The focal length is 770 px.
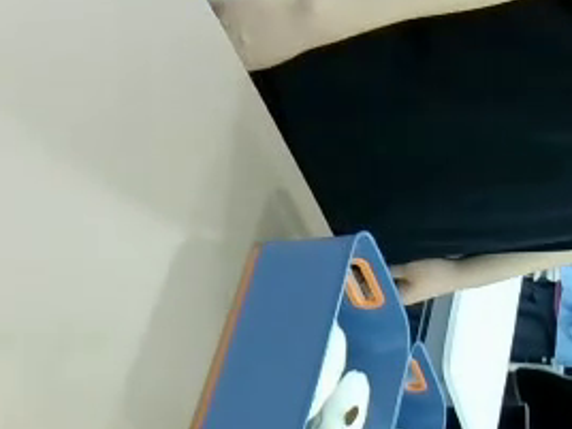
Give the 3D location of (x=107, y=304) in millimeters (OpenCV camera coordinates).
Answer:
(-114, 57, 486)

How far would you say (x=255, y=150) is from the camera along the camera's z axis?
0.667m

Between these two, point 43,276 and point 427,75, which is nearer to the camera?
point 43,276

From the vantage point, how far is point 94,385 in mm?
470

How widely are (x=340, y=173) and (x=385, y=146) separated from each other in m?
0.060

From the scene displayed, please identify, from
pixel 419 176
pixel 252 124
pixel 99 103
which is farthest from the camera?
pixel 419 176

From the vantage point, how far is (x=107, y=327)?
485 mm

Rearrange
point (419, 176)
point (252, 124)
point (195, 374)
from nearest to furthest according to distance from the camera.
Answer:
point (195, 374) → point (252, 124) → point (419, 176)

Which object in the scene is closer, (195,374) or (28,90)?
(28,90)

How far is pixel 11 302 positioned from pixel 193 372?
197 mm

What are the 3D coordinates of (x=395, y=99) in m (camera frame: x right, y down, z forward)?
(0.106, -0.112, 0.736)

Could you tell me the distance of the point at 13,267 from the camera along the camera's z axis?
0.413 metres

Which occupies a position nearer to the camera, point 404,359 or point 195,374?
point 195,374

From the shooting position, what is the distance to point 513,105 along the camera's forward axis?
2.305ft

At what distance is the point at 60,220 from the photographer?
1.472 feet

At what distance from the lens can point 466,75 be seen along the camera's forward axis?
706 mm

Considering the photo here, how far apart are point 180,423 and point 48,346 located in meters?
0.158

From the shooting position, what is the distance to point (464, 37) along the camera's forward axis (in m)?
0.699

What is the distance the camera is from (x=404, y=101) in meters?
0.733

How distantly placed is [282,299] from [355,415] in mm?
134

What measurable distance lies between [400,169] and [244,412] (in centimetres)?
31.3

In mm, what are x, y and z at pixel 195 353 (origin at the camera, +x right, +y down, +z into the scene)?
(-68, 105, 578)

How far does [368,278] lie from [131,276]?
27.5 cm
